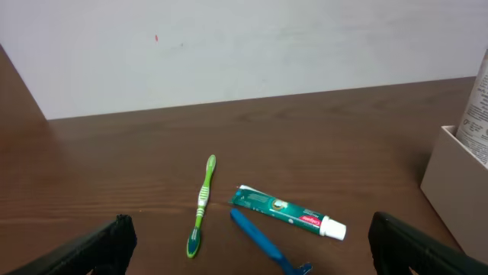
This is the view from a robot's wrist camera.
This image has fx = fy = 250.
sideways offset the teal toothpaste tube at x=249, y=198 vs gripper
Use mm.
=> right by 5 mm
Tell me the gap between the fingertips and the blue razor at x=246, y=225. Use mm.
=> 194 mm
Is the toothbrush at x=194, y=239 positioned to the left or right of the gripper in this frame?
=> left
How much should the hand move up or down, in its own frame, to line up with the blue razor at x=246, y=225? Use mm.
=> down by 139 mm
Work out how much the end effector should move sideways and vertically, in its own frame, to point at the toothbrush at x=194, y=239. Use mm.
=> left by 57 mm, then down by 150 mm
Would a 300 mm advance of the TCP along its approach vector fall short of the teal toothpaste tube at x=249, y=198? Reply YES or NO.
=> NO
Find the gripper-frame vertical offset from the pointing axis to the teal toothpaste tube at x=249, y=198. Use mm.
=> down by 136 mm
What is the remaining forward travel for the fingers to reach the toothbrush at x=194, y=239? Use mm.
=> 126 mm
